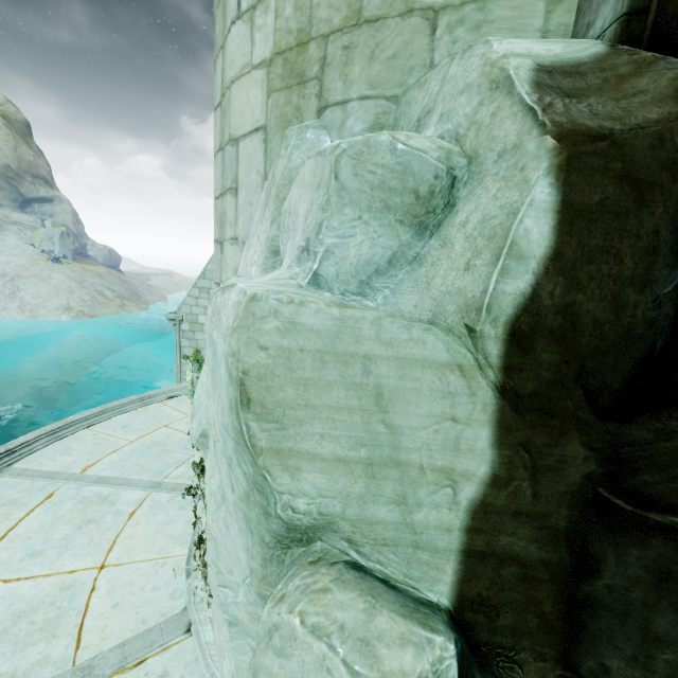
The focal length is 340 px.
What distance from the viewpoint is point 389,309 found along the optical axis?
1.36 m

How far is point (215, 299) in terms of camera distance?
56.6 inches

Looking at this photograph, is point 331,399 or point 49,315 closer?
point 331,399

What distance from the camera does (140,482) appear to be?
5.71m

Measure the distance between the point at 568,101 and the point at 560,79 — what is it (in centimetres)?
12

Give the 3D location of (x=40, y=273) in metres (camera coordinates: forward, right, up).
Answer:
(42.53, -37.41, 8.17)

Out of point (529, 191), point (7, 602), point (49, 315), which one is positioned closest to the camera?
point (529, 191)

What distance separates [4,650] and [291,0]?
5932 millimetres

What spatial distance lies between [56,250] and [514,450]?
201 ft

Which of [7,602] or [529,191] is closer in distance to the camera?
[529,191]

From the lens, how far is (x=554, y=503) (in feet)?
3.62

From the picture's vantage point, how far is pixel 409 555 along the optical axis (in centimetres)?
116

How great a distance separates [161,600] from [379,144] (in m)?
5.01

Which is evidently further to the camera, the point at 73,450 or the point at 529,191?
the point at 73,450

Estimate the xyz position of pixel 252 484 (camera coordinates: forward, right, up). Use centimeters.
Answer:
(127, -32, -55)

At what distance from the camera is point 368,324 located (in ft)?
3.68

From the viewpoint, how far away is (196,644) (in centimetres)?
342

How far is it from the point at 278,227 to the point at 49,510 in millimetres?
5889

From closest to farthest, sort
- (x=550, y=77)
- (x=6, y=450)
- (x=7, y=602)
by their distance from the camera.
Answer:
(x=550, y=77) → (x=7, y=602) → (x=6, y=450)

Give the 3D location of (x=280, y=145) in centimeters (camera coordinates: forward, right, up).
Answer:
(214, -37, 122)

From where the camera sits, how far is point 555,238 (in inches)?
42.0

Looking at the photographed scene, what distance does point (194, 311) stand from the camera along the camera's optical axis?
1149 cm

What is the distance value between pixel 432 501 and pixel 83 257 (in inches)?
2561
